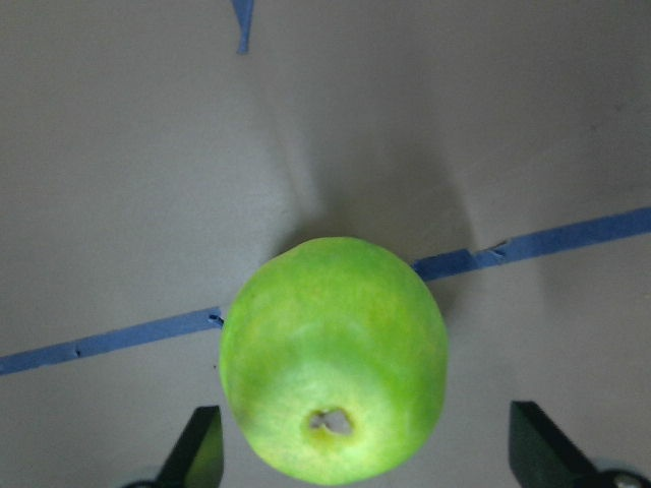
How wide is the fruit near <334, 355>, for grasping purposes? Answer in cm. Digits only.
7
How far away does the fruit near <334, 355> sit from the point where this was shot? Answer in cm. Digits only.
13
